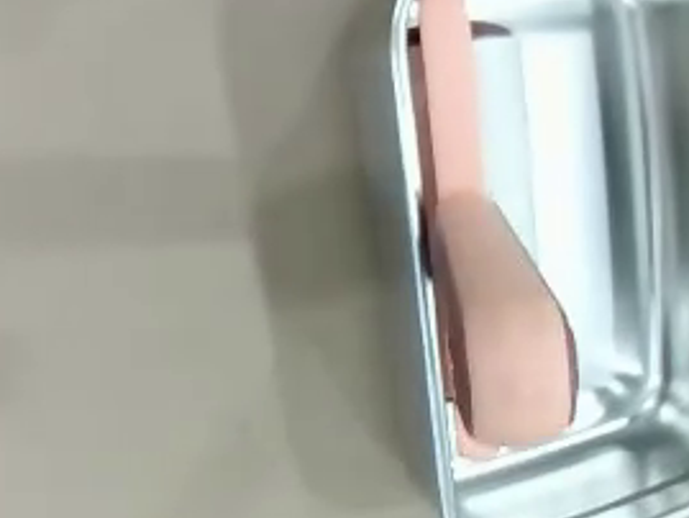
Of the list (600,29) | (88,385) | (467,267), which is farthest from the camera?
(600,29)

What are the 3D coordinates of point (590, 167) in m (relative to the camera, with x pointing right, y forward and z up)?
(0.086, 0.317, 0.033)

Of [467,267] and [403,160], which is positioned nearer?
[467,267]

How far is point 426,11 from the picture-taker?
0.227 metres

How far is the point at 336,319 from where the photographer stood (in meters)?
0.292

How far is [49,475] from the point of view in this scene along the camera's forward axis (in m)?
0.267

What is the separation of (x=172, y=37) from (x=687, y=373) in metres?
0.212

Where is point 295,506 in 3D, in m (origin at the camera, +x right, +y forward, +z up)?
(-0.016, 0.299, -0.081)

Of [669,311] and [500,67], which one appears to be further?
[669,311]

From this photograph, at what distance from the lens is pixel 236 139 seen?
0.272 m

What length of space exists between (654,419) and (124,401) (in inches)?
7.50

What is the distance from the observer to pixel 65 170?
0.256m

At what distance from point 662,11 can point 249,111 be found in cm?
14.1

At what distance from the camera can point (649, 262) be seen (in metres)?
0.325

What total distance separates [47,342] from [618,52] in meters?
0.210

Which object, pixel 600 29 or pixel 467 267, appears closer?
pixel 467 267

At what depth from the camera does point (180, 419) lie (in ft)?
0.917

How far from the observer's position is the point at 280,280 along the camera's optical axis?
0.284 meters

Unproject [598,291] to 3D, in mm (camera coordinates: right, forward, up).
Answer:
(91, 327, -10)

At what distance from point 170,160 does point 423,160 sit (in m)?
0.078

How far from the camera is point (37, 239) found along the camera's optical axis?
25.6cm

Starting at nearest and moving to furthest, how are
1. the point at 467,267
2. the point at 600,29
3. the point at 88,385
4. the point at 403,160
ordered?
the point at 467,267, the point at 403,160, the point at 88,385, the point at 600,29

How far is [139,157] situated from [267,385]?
8.1cm
